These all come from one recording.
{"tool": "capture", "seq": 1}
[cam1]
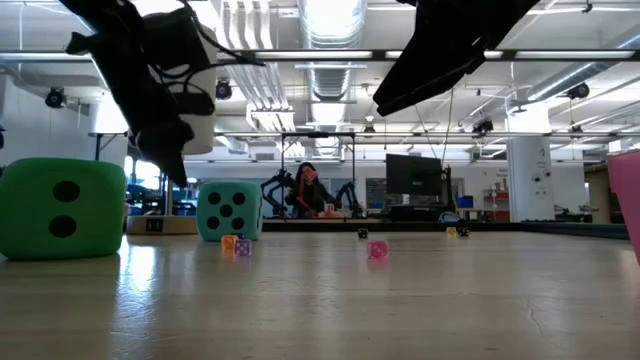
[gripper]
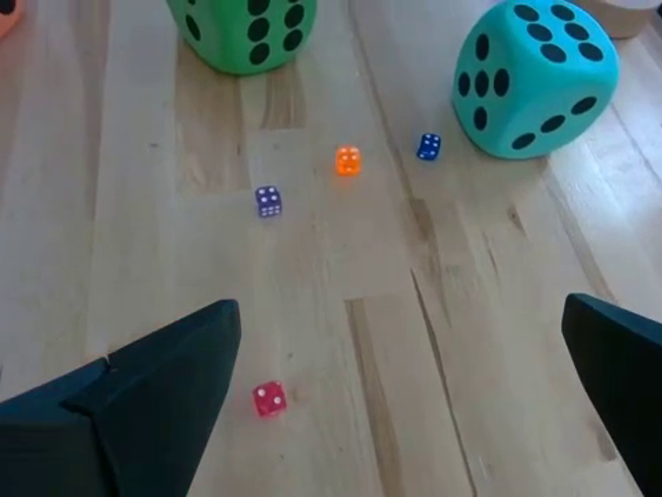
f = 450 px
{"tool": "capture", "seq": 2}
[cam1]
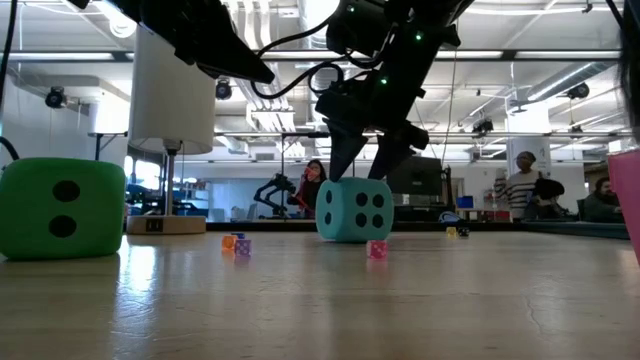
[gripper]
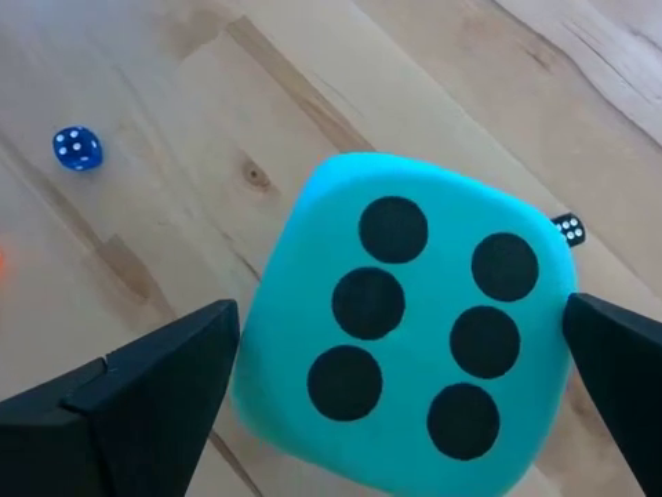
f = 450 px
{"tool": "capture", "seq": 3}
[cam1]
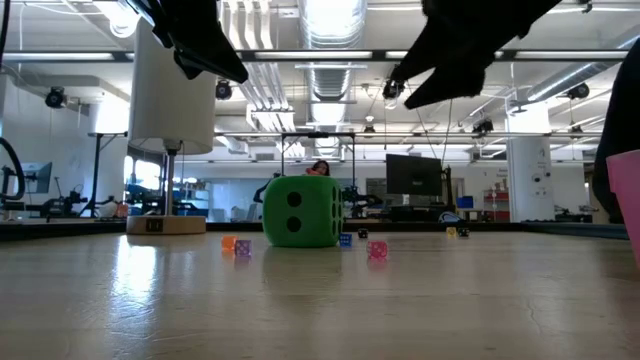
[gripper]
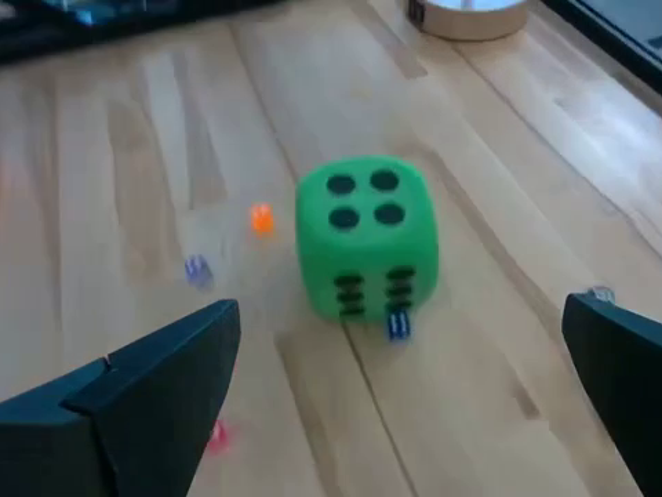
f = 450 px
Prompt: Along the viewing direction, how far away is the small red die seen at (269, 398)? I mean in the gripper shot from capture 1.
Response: 21.6 centimeters

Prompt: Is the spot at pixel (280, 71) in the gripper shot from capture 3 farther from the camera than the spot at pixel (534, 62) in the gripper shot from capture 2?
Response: yes

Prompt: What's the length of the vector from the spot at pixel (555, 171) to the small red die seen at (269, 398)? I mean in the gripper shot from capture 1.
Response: 25.9 centimeters

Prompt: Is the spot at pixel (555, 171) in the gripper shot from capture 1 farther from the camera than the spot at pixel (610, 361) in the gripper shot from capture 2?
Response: yes

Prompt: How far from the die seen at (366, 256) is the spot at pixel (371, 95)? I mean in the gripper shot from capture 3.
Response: 24.7 centimeters

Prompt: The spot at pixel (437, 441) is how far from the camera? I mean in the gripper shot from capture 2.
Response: 9.9 centimeters

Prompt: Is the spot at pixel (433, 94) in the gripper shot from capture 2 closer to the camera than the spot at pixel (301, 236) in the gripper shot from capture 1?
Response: yes

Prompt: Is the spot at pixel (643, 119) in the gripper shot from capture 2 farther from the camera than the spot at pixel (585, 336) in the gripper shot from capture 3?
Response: yes

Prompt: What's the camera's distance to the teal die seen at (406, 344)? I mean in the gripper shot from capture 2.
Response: 10.3 centimeters

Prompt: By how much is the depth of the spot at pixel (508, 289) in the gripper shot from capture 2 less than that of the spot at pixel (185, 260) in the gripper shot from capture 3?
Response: 23.7 centimeters

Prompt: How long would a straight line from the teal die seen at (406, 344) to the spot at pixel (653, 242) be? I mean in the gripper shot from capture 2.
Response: 15.1 centimeters

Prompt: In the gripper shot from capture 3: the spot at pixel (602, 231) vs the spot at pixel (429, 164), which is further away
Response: the spot at pixel (429, 164)

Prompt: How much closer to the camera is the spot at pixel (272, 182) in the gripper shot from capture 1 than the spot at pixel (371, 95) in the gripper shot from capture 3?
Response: 14.2 centimeters

